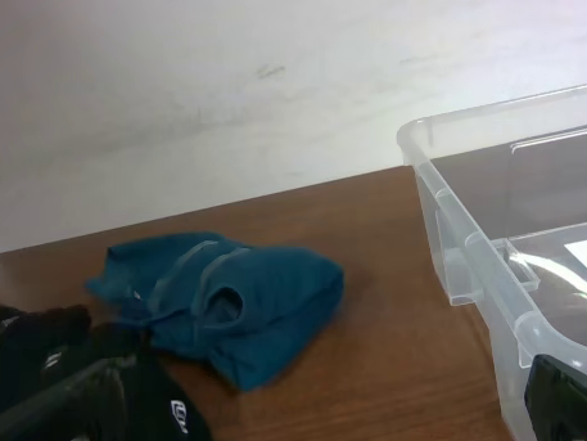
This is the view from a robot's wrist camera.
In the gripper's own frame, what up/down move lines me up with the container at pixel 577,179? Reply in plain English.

In the end effector's frame, the vertical correction needed to align with the container at pixel 577,179 is 52 mm down.

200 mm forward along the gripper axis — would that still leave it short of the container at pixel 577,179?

yep

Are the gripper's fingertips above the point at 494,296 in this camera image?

Nope.

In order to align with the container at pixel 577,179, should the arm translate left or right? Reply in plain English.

Relative to the gripper, the container at pixel 577,179 is on the right.

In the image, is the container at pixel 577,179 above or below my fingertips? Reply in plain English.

In the image, the container at pixel 577,179 is above the fingertips.

